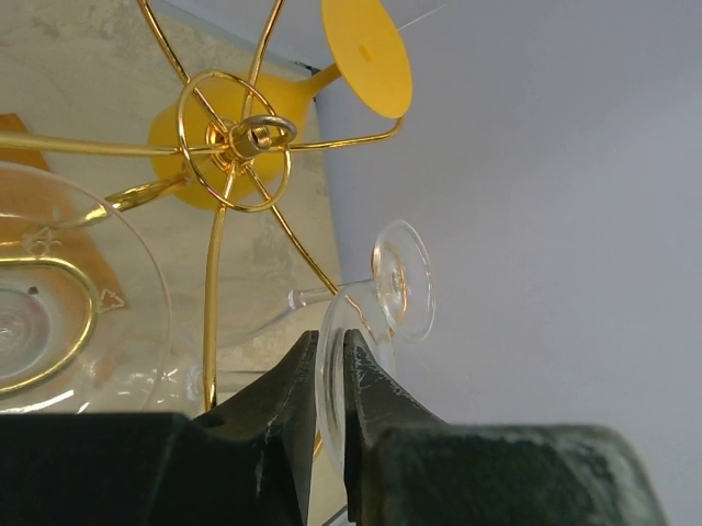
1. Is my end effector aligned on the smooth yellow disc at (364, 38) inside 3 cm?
No
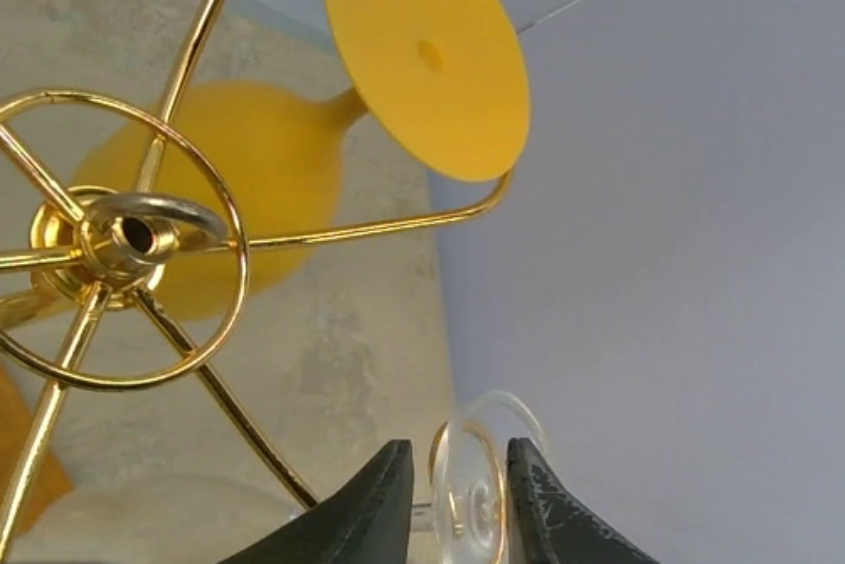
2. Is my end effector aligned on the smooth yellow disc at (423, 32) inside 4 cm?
No
